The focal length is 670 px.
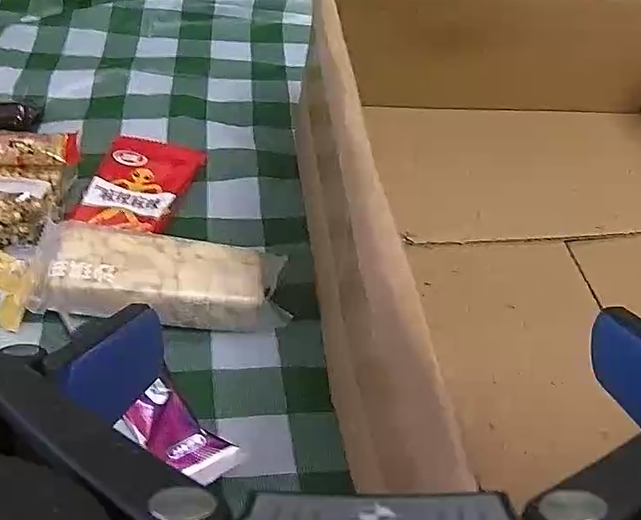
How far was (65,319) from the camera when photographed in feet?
1.070

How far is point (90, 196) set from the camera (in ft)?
1.273

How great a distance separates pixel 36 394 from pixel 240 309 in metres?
0.244

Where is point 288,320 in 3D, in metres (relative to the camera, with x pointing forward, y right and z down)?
(0.338, -0.017, 0.031)

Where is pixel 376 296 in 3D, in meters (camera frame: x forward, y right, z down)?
(0.217, 0.018, 0.012)

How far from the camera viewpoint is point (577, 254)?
0.366 meters

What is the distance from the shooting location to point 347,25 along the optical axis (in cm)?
40.1

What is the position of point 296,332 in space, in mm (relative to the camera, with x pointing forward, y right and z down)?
(347, -13, 38)

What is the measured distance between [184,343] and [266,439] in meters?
0.068

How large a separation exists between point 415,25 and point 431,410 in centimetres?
30.2

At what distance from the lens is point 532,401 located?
0.976 ft

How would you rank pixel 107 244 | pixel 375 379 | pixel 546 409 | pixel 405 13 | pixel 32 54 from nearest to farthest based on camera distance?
pixel 375 379, pixel 546 409, pixel 107 244, pixel 405 13, pixel 32 54

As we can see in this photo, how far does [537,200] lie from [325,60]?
0.550 feet

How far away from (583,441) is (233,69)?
1.250ft

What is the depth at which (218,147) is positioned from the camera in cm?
44.4

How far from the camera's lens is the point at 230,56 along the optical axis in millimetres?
524

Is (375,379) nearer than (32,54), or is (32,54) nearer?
(375,379)

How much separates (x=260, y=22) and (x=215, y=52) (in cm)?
6.0

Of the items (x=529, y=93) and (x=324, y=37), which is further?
(x=529, y=93)

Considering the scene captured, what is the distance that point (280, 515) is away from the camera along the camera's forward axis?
2.46 inches

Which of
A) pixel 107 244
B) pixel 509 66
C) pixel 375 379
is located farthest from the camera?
pixel 509 66

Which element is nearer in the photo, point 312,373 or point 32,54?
point 312,373

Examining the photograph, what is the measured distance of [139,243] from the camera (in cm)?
33.2
